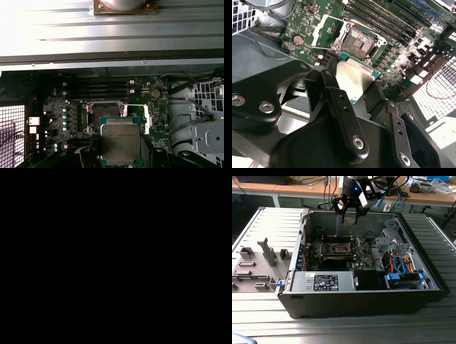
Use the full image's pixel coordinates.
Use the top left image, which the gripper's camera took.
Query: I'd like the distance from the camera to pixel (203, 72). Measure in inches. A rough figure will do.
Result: 11
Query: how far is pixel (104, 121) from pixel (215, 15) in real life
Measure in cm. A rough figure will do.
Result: 37
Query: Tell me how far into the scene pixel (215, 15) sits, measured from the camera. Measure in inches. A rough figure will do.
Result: 13
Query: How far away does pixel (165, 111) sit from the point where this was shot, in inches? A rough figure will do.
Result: 12
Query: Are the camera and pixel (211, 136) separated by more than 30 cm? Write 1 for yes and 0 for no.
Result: 0
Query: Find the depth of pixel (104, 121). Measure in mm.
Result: 156
